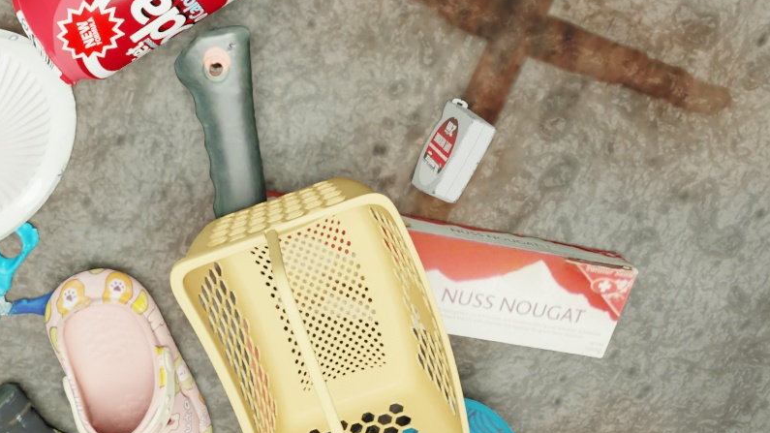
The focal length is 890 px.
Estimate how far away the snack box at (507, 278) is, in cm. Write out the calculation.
Edges: (411, 239), (636, 279)
Actual span ~ 16.1 cm
Apparent span = sqrt((636 - 411)**2 + (279 - 239)**2) = 229 px
Depth = focal length * actual span / apparent span = 890 * 16.1 / 229 = 62.6 cm
